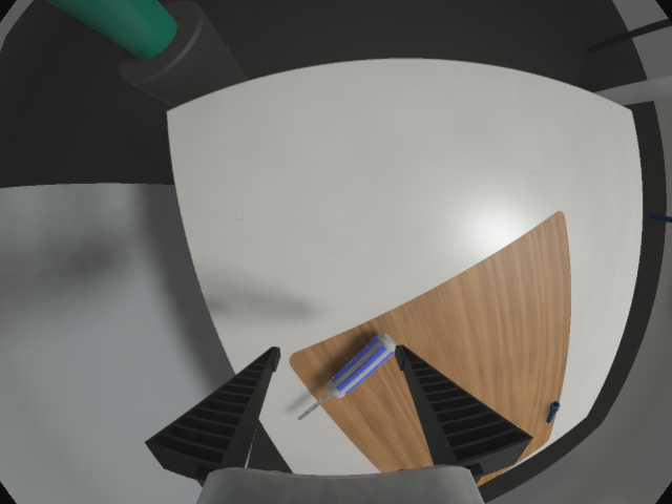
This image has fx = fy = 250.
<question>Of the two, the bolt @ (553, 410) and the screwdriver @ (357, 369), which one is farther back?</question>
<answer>The bolt is the farther one.</answer>
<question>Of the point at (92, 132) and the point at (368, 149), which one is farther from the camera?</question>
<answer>The point at (92, 132) is further.</answer>
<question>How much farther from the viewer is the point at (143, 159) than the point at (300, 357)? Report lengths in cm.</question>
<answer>By about 72.5 cm.</answer>
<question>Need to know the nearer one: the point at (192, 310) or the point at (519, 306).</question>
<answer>The point at (519, 306) is closer to the camera.</answer>
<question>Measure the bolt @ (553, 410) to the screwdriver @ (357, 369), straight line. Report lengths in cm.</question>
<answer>That's roughly 38.6 cm.</answer>
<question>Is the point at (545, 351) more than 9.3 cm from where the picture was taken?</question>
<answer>yes</answer>
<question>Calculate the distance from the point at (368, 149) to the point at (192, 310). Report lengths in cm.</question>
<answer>Best guess: 52.1 cm.</answer>
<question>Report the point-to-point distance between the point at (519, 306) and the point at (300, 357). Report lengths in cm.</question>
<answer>~22.1 cm</answer>
